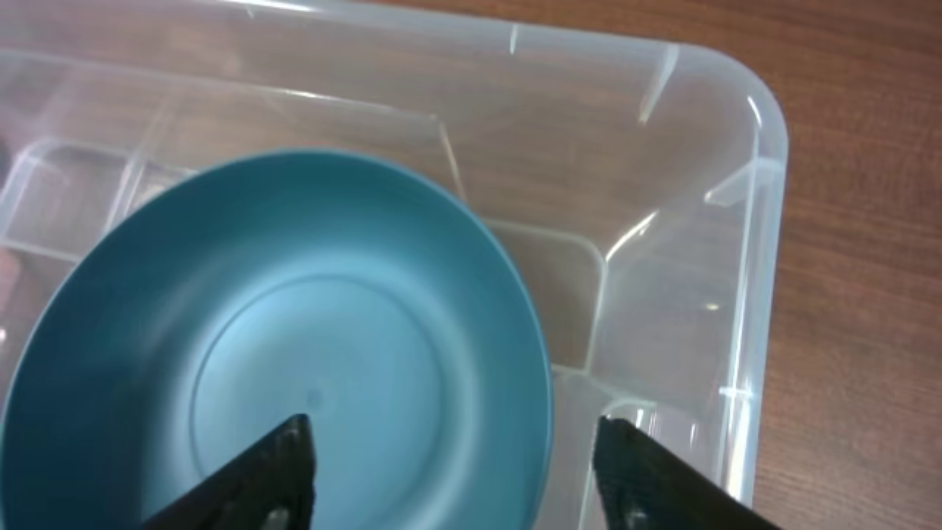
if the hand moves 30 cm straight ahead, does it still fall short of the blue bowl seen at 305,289 No
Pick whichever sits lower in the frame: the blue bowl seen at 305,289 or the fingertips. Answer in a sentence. In the frame, the fingertips appear lower than the blue bowl seen at 305,289.
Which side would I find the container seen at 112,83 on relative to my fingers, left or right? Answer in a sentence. The container seen at 112,83 is positioned to the gripper's left.
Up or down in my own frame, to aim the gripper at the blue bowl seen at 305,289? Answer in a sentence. For pointing at the blue bowl seen at 305,289, the required vertical shift in the gripper's frame is down.
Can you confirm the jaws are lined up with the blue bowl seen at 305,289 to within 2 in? No
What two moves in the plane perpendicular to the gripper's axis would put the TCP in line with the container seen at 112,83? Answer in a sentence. To center the container seen at 112,83 on the tool axis, the gripper moves 0.228 m to the left and 0.050 m up.
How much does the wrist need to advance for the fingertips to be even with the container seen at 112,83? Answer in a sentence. In the pointing direction, the distance still to close between the jaws and the container seen at 112,83 is 0.249 m.
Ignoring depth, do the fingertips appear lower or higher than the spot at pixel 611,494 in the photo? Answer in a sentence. In the photo, the fingertips appear higher than the spot at pixel 611,494.
